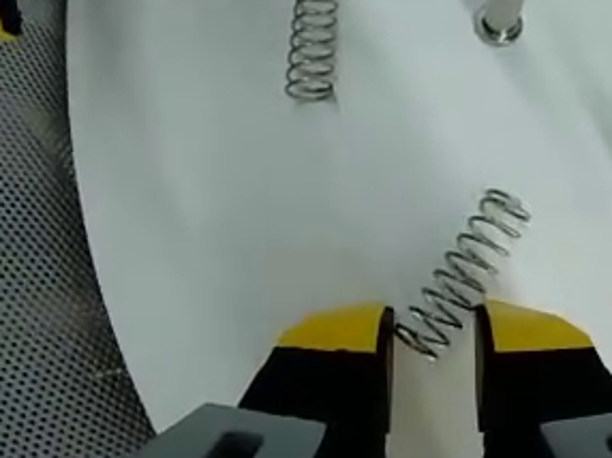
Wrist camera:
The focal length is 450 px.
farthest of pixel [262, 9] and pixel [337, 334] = pixel [262, 9]
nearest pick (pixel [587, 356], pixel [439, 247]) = pixel [587, 356]
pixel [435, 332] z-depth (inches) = 5.0
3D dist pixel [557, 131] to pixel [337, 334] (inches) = 3.7
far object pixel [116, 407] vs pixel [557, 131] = pixel [116, 407]
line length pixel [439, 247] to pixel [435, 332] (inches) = 1.0
